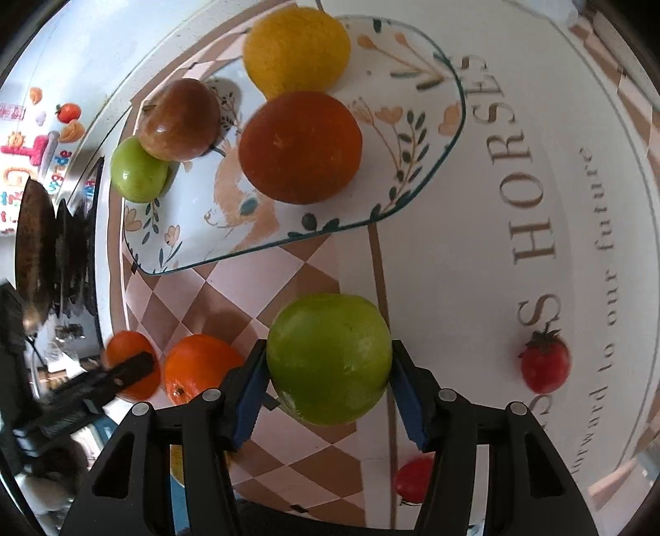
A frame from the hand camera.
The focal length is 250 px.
**Question:** Which has more distance from the camera: the spot at (222, 106) or the spot at (286, 318)? Reply in plain English.
**Answer:** Farther: the spot at (222, 106)

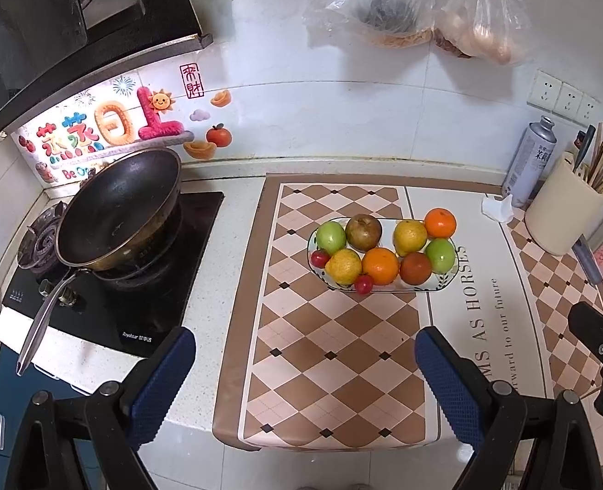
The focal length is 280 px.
**Question:** Which has more distance from the camera: the brown apple at (363, 232) or the spot at (415, 413)? Reply in plain English.
**Answer:** Farther: the brown apple at (363, 232)

